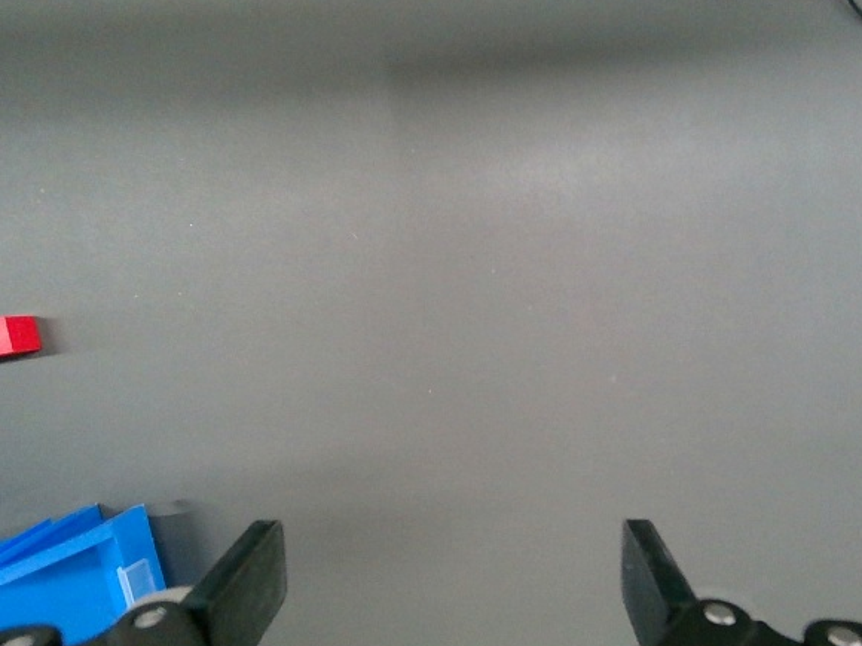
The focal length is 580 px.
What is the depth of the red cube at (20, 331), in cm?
58.0
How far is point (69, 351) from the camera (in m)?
0.589
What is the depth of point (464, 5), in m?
0.564
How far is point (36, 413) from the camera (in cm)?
59.4
